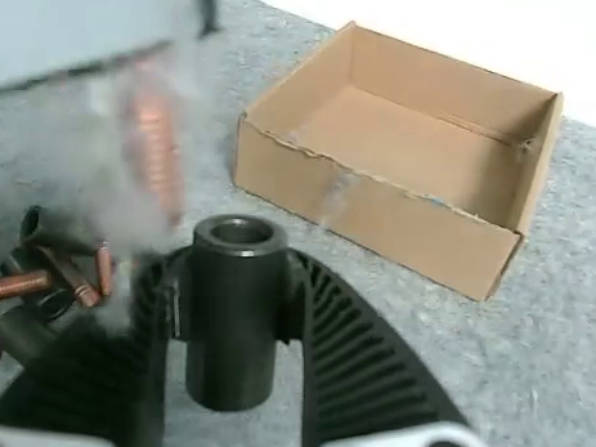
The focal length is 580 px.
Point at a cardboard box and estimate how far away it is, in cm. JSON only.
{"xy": [409, 148], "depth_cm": 38.0}
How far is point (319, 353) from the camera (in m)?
0.09
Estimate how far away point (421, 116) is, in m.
0.41
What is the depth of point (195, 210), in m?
0.32
